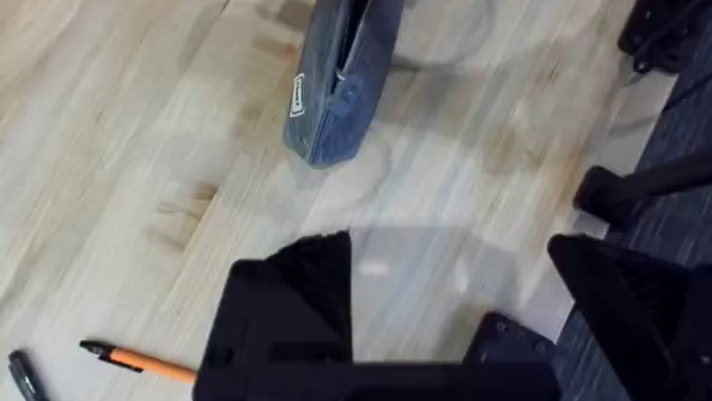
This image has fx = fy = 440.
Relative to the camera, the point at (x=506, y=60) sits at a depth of 0.450m.
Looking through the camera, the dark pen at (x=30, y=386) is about 0.400m away.
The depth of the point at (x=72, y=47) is 0.454m.
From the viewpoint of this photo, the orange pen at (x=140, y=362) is 0.404m away.
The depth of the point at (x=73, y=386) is 0.406m.
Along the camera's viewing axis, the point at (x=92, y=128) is 0.441m out.
